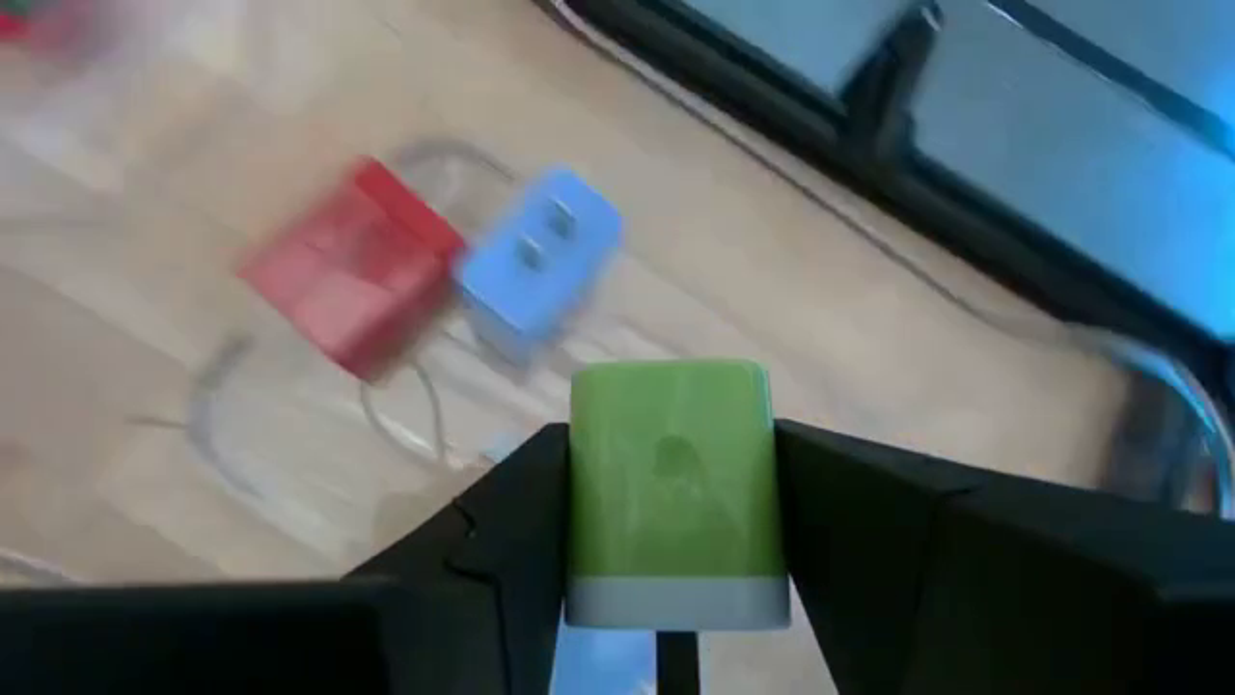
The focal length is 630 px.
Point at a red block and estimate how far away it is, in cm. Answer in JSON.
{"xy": [350, 273], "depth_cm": 18.6}
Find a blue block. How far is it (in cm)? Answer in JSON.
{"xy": [529, 271], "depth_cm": 17.3}
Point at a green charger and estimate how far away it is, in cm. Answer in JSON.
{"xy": [676, 502], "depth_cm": 8.9}
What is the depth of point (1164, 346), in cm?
25.3
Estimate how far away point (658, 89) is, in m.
0.256
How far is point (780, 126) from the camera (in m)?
0.255
